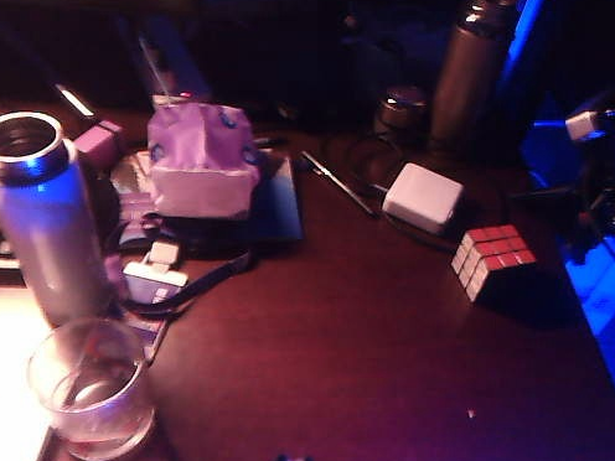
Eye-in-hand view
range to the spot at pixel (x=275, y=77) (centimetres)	84.0
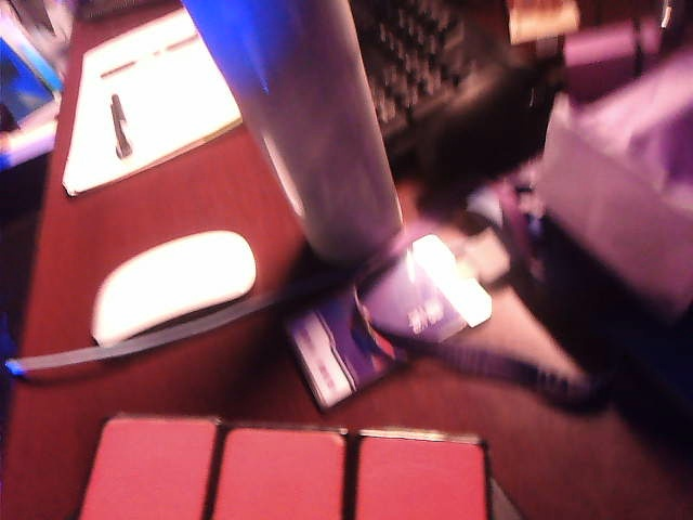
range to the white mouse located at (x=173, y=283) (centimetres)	32.8
